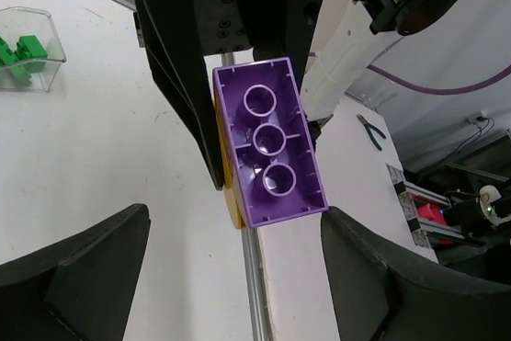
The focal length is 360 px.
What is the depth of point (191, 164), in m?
0.563
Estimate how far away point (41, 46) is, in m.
0.458
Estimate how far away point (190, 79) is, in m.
0.152
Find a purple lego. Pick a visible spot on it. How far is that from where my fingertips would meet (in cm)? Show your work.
Where the fingertips would meet: pixel (232, 213), depth ~ 14.9 cm
Purple lego: pixel (276, 174), depth ~ 14.5 cm
Forward = object depth - fingertip depth = 14.5 - 14.9 = -0.4 cm
Right of the fingertips ~ 1.8 cm
Down from the fingertips ~ -1.6 cm
Distance = sqrt(forward**2 + right**2 + down**2) = sqrt((-0.4)**2 + 1.8**2 + (-1.6)**2) = 2.4 cm
